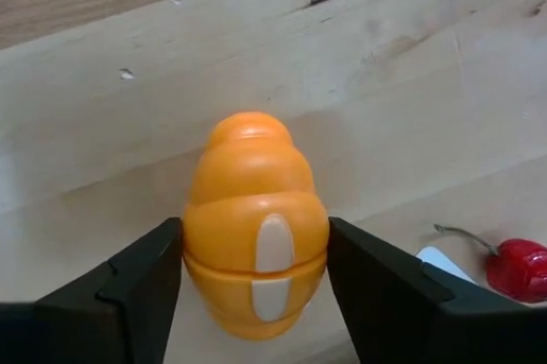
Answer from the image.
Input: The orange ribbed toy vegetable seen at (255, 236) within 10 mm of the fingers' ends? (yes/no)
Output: no
